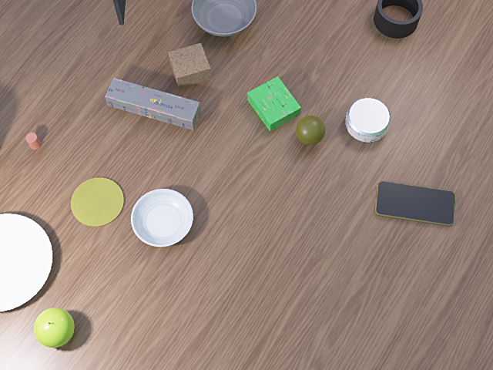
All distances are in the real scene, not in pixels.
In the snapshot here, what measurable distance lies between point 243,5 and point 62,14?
0.385 metres

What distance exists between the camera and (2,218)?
1.294m

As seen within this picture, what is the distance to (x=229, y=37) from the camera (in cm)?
148.0

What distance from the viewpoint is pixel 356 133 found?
4.469 feet

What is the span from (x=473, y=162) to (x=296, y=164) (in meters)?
0.340

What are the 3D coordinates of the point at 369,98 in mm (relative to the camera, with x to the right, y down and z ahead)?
(240, -169, 1381)

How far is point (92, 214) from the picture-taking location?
4.315ft

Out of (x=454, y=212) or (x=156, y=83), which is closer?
(x=454, y=212)

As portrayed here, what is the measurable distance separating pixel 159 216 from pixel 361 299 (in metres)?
0.397

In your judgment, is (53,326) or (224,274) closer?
(53,326)

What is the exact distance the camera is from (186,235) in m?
1.303

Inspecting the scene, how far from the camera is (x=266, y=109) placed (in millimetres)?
1377

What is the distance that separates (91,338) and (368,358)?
480 millimetres

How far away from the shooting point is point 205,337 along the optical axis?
122.8cm

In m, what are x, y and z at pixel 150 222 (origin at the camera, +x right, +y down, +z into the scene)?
(-0.178, 0.069, 1.309)

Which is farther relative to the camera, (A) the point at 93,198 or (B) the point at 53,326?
(A) the point at 93,198

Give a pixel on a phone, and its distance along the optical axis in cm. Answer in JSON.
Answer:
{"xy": [415, 203], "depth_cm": 132.0}

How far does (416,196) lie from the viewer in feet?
4.351
